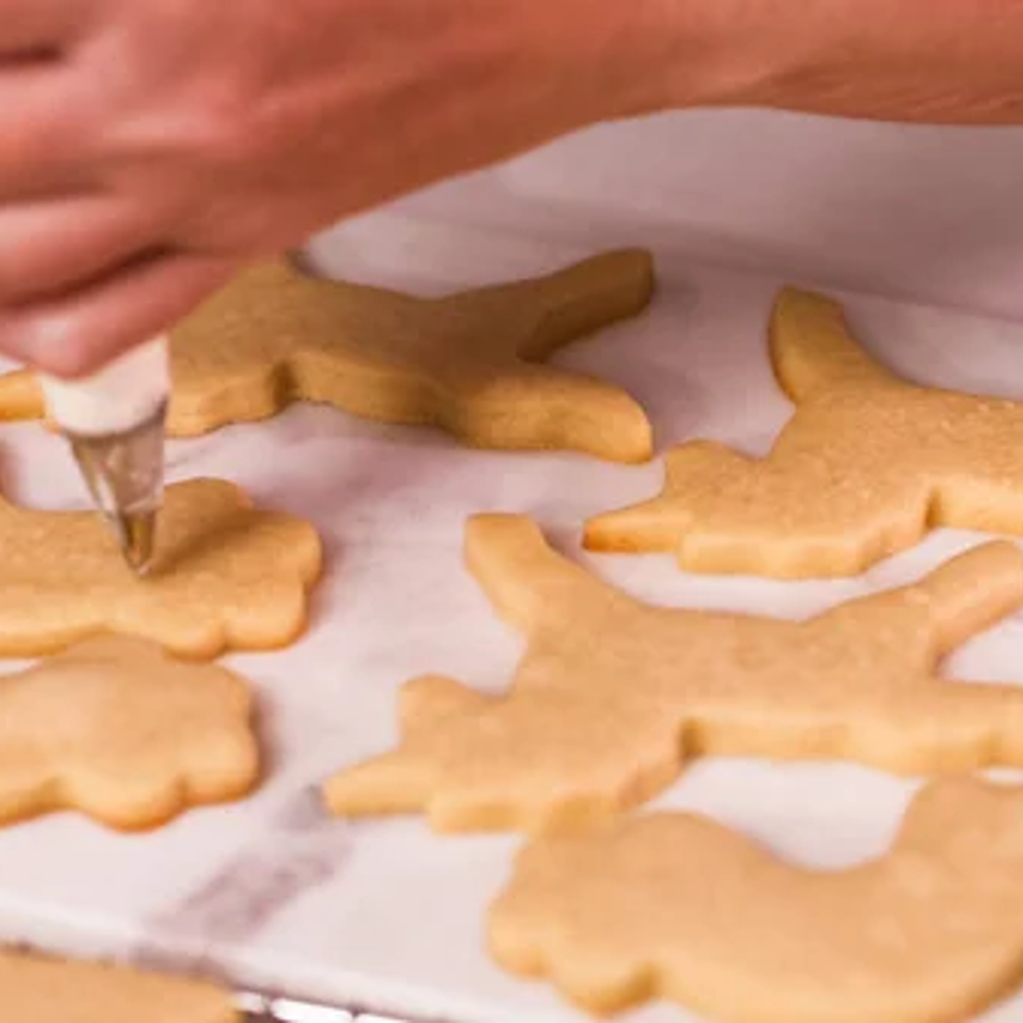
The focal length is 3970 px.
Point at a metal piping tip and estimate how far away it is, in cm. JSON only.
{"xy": [125, 484], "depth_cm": 58.5}
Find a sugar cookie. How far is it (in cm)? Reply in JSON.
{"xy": [702, 693], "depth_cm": 57.5}
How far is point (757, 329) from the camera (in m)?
0.671
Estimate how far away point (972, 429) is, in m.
0.632
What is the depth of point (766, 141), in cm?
75.5
